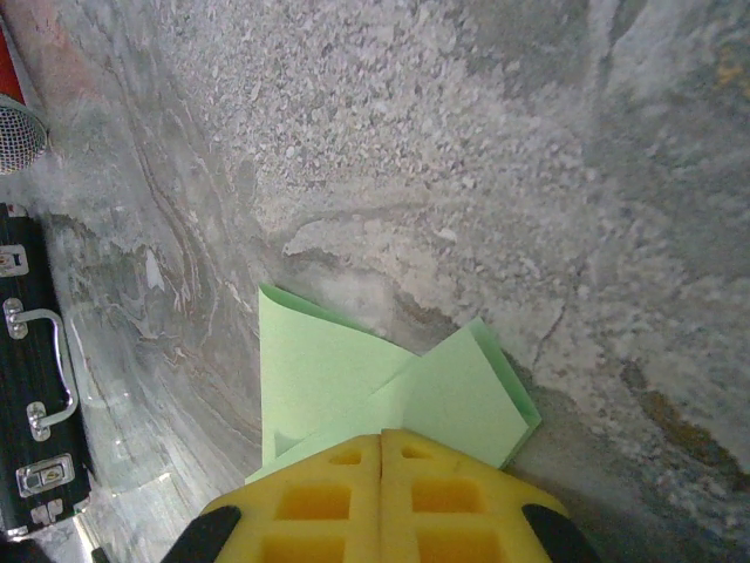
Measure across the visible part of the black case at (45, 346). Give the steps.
True span ≈ 25.3 cm
Endpoints: (45, 248), (45, 524)
Span in the image = 524 − 248 = 276 px
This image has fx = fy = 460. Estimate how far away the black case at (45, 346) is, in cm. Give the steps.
Depth = focal length × true span ÷ span in the image = 460 × 25.3 ÷ 276 = 42.2 cm
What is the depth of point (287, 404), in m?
0.123
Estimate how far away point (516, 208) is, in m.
0.066
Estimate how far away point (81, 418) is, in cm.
43.1
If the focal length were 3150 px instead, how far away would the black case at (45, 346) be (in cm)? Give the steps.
Depth = focal length × true span ÷ span in the image = 3150 × 25.3 ÷ 276 = 288.8 cm
